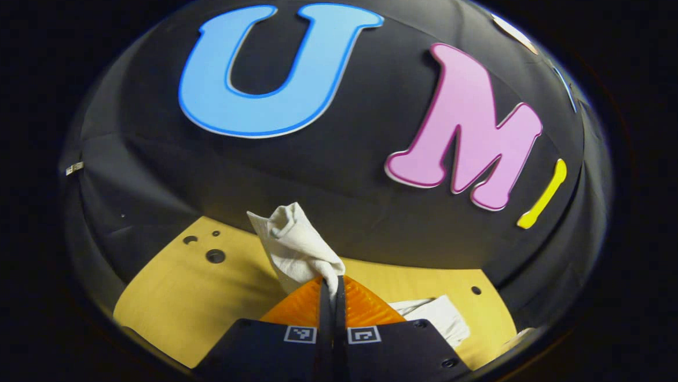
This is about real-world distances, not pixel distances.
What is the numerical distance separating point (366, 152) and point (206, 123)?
0.932 ft

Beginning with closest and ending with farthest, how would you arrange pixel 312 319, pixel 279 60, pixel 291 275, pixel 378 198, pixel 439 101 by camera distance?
1. pixel 312 319
2. pixel 291 275
3. pixel 279 60
4. pixel 439 101
5. pixel 378 198

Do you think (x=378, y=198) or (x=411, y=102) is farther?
(x=378, y=198)

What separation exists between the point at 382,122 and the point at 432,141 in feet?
0.306

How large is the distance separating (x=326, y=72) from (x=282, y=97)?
77mm

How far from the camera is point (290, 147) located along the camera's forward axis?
29.0 cm

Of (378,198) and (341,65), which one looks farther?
(378,198)

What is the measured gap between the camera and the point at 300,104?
244mm

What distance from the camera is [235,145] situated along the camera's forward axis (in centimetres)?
28.3

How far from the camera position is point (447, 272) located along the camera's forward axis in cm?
54.5

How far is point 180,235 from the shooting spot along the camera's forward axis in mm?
369

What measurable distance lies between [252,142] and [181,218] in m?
0.420

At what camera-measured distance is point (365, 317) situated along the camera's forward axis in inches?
2.88

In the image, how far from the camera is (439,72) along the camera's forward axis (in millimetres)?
204

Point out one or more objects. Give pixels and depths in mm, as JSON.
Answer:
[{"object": "table", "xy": [195, 295], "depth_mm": 237}, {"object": "trousers", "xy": [293, 243], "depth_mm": 135}]

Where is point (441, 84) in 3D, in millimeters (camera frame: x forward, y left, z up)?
(217, -165, 193)

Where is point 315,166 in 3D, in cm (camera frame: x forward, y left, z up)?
(31.2, 3.9, 4.8)

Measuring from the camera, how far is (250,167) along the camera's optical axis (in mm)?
314
